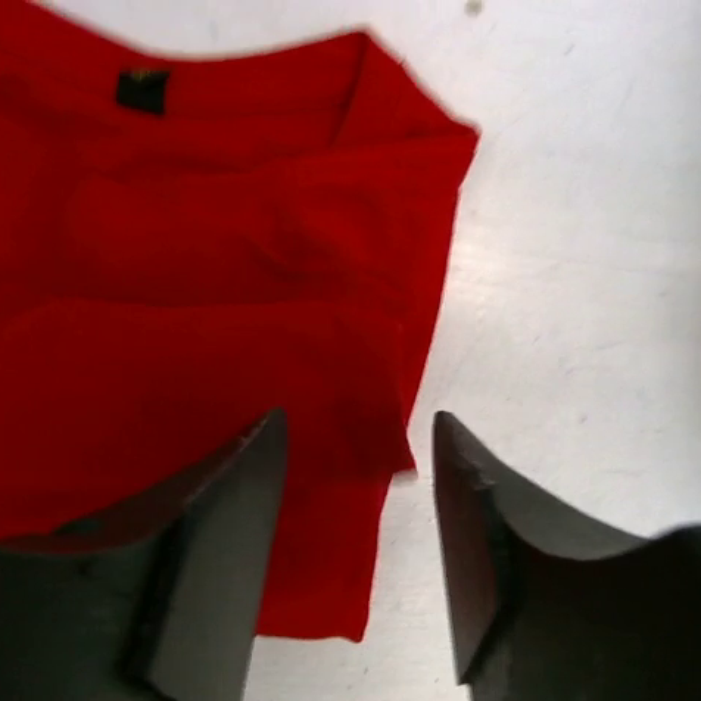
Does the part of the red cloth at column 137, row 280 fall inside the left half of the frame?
yes

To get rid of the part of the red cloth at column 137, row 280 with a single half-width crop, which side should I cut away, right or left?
left

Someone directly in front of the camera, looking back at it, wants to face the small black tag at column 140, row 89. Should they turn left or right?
right

